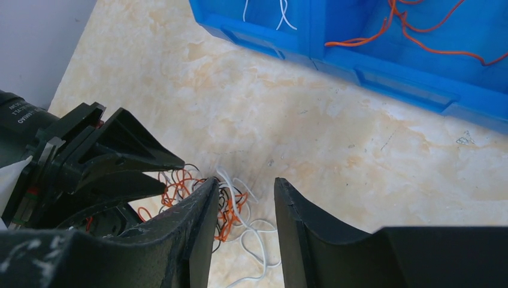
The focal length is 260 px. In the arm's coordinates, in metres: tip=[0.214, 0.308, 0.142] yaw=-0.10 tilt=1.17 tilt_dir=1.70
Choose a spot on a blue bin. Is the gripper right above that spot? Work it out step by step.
Blue bin: pixel (445, 83)
Where the gripper would land: (309, 194)
Offset right in the picture: about 0.115 m
Offset up in the picture: about 0.068 m
Picture right, in the arm's axes = (cos(yaw), sin(yaw)) = (cos(-0.10), sin(-0.10)) = (0.995, -0.100)
Picture up, in the arm's axes = (-sin(yaw), cos(yaw)) = (0.100, 0.995)
Move = offset right * picture right + offset up * picture up = 0.115 * (0.995, -0.100) + 0.068 * (0.100, 0.995) = (0.121, 0.056) m
Goal = tip + move = (0.214, 0.308) + (0.121, 0.056) = (0.335, 0.364) m
Length of the move = sqrt(0.121^2 + 0.056^2) = 0.133 m
Lined up (within 0.02 m)? 0.133 >= 0.02, so no
